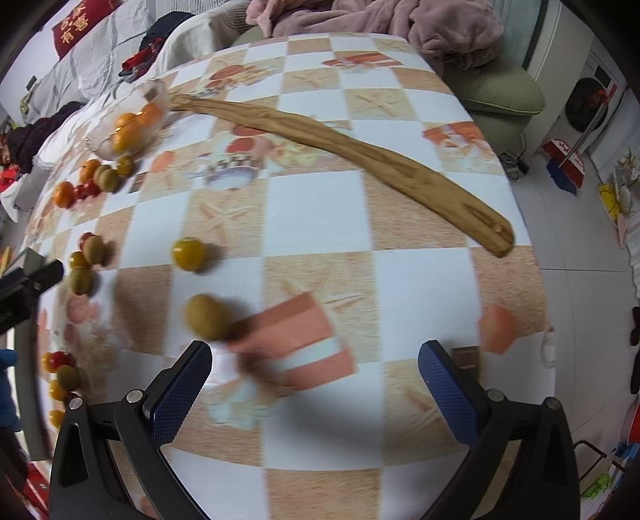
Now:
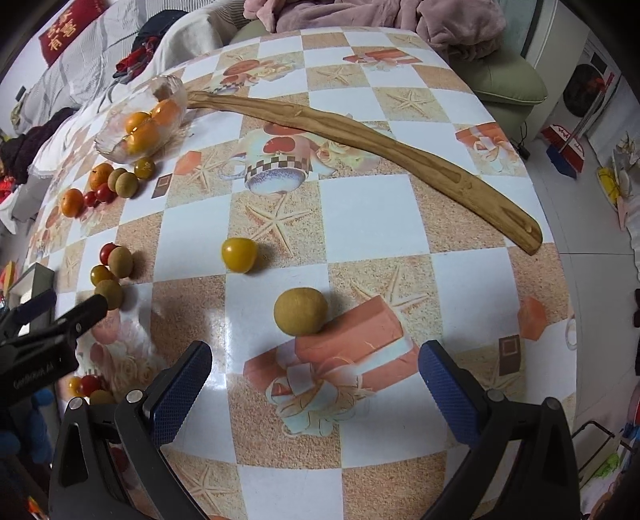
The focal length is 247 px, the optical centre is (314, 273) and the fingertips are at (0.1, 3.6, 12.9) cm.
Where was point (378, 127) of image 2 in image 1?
[339, 126]
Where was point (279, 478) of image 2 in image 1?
[205, 466]
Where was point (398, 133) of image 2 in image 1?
[359, 131]
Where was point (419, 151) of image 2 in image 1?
[373, 147]
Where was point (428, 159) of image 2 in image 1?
[382, 154]
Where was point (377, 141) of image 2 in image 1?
[331, 139]
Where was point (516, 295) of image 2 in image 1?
[477, 301]
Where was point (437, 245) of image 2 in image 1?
[382, 242]
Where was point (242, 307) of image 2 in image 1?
[183, 295]
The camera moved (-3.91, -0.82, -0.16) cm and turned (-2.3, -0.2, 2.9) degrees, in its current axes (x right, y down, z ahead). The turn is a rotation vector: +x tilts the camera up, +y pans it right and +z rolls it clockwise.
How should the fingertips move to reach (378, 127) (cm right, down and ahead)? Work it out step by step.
Match in image 1: (339, 126)
Lens distortion: too large to triangulate
Estimated depth: about 17.8 cm
Right of the camera: about 5.5 cm
Down from the camera: about -12.4 cm
Offset = (right, down, depth) - fingertips = (5.5, -12.4, 17.8) - (0.1, 3.6, 12.9) = (5.4, -16.0, 4.9) cm
If I closed now, would that point be between the fingertips? no
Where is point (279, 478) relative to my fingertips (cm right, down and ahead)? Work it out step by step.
Match in image 1: (205, 466)
Lens distortion: too large to triangulate
Estimated depth: about 11.2 cm
Right of the camera: about -2.1 cm
Down from the camera: about 12.7 cm
Offset = (right, down, depth) - fingertips = (-2.1, 12.7, 11.2) - (0.1, 3.6, 12.9) = (-2.2, 9.1, -1.7) cm
If I closed now, would that point be between the fingertips? no
